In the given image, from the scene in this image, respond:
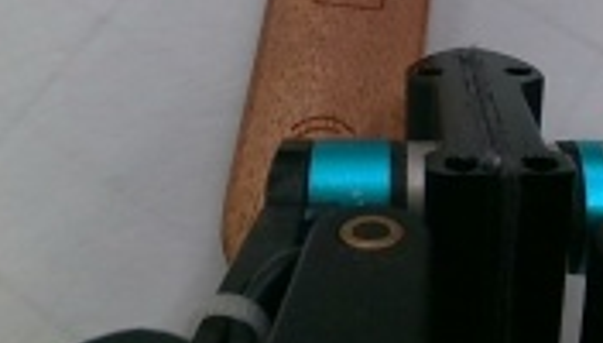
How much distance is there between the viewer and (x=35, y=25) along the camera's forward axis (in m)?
0.13

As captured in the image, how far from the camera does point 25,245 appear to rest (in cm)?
11.5

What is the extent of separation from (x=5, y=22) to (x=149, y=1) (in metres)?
0.02

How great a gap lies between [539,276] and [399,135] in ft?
0.11

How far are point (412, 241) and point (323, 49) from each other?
0.04 metres

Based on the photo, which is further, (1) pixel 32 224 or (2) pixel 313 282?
(1) pixel 32 224

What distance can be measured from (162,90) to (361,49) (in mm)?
35

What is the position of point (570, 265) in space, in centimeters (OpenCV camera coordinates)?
(2.7, 1.0, 7.4)

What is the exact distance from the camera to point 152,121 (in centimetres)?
11.9

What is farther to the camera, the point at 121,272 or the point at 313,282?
the point at 121,272

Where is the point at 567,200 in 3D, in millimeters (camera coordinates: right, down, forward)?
(25, 3, 70)

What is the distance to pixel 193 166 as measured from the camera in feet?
0.38

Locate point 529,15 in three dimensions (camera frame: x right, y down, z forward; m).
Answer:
(0.038, -0.026, 0.118)

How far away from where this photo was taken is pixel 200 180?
0.379 feet

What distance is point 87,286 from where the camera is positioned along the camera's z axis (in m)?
0.11

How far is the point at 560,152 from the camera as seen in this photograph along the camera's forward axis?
0.237 ft

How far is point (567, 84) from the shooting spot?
11.4cm

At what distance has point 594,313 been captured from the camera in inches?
2.64
